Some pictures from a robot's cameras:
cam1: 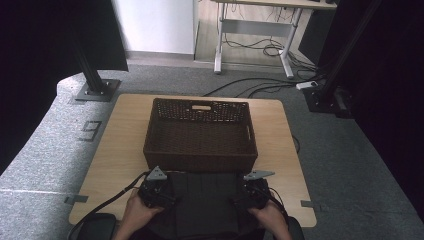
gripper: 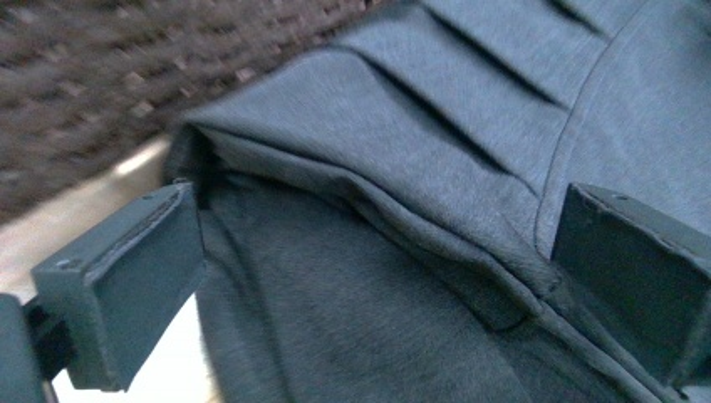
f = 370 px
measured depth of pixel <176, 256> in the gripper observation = 7.7 centimeters
